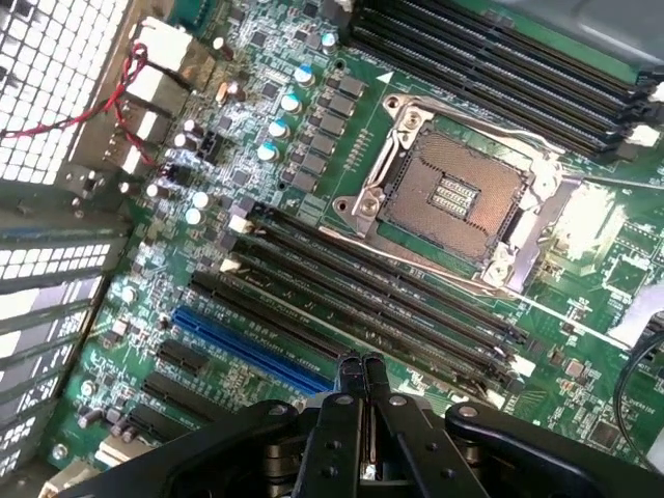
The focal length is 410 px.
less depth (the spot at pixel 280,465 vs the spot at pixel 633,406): spot at pixel 280,465
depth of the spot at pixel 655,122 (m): 0.175
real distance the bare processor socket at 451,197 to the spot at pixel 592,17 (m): 0.096
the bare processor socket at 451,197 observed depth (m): 0.200
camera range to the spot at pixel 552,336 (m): 0.200
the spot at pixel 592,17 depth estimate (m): 0.175
